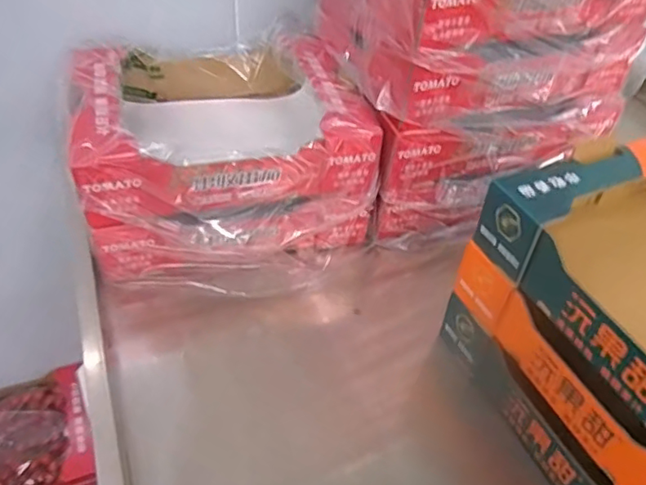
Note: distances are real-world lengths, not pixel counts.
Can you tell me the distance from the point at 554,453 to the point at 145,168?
59.0 centimetres

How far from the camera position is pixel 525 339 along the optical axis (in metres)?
0.612

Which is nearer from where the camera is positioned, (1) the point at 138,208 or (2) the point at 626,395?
(2) the point at 626,395

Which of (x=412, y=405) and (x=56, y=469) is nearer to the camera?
(x=412, y=405)

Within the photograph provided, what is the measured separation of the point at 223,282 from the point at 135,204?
6.92 inches

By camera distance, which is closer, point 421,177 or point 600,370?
point 600,370

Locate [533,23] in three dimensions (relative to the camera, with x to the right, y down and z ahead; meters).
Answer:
(0.281, -0.291, 0.756)

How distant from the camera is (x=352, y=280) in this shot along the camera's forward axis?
939 mm

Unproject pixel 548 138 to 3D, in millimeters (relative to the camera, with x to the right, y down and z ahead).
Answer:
(352, -161, 876)

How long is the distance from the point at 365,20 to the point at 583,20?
293mm

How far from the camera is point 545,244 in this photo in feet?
1.798

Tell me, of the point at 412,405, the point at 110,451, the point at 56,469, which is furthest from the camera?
the point at 56,469

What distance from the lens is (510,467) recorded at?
66.4cm

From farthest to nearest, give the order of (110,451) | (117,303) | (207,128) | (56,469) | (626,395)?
(56,469) > (207,128) > (117,303) > (110,451) > (626,395)

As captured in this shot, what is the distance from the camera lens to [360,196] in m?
0.817

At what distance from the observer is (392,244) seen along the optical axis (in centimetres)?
90.4

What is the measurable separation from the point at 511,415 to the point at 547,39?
507 mm

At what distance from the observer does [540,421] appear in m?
0.629

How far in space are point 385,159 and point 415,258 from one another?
0.253 m

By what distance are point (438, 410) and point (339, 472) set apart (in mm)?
156

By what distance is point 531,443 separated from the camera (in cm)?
65.0

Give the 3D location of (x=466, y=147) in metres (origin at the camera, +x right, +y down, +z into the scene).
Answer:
(0.216, -0.141, 0.843)

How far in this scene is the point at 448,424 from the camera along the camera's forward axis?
27.85 inches
